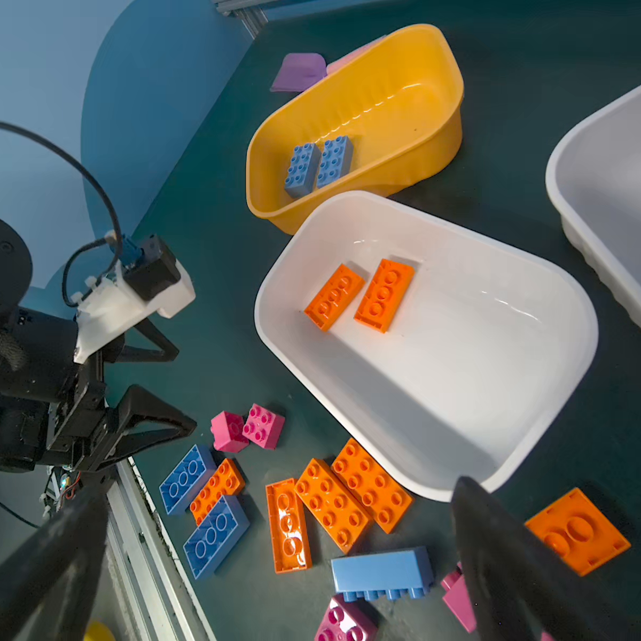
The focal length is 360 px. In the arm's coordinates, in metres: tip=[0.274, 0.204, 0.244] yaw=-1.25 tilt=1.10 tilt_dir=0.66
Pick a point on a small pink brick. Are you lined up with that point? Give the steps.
Small pink brick: at (344, 622)
Where the gripper would land if it went straight down: (444, 512)
Gap right in the image ≈ -0.080 m
Gap up in the image ≈ -0.064 m
Image right, in the arm's axes = (cos(yaw), sin(yaw)) = (cos(-1.25), sin(-1.25)) = (0.315, -0.949)
Image up, in the arm's axes = (-sin(yaw), cos(yaw)) = (0.949, 0.315)
Move = gap right · image right + gap up · image up = -0.080 · (0.315, -0.949) + (-0.064) · (0.949, 0.315) = (-0.086, 0.056) m
Target = tip + move = (0.274, 0.204) + (-0.086, 0.056) = (0.188, 0.260) m
Length of the move = √((-0.086)² + 0.056²) = 0.103 m
Lined up (within 0.02 m)? 0.103 ≥ 0.02, so no
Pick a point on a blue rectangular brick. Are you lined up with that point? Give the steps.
Blue rectangular brick: at (394, 575)
Where the gripper would land if it went straight down: (444, 512)
Gap right in the image ≈ -0.035 m
Gap up in the image ≈ -0.035 m
Image right, in the arm's axes = (cos(yaw), sin(yaw)) = (cos(-1.25), sin(-1.25)) = (0.315, -0.949)
Image up, in the arm's axes = (-sin(yaw), cos(yaw)) = (0.949, 0.315)
Move = gap right · image right + gap up · image up = -0.035 · (0.315, -0.949) + (-0.035) · (0.949, 0.315) = (-0.044, 0.022) m
Target = tip + move = (0.274, 0.204) + (-0.044, 0.022) = (0.230, 0.226) m
Length of the move = √((-0.044)² + 0.022²) = 0.049 m
Lined up (within 0.02 m)? 0.049 ≥ 0.02, so no
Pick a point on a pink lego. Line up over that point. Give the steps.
Pink lego: at (227, 423)
Where the gripper would land if it went straight down: (444, 512)
Gap right in the image ≈ -0.190 m
Gap up in the image ≈ 0.079 m
Image right, in the arm's axes = (cos(yaw), sin(yaw)) = (cos(-1.25), sin(-1.25)) = (0.315, -0.949)
Image up, in the arm's axes = (-sin(yaw), cos(yaw)) = (0.949, 0.315)
Move = gap right · image right + gap up · image up = -0.190 · (0.315, -0.949) + 0.079 · (0.949, 0.315) = (0.015, 0.205) m
Target = tip + move = (0.274, 0.204) + (0.015, 0.205) = (0.289, 0.409) m
Length of the move = √(0.015² + 0.205²) = 0.206 m
Lined up already (within 0.02 m)? 0.206 ≥ 0.02, so no
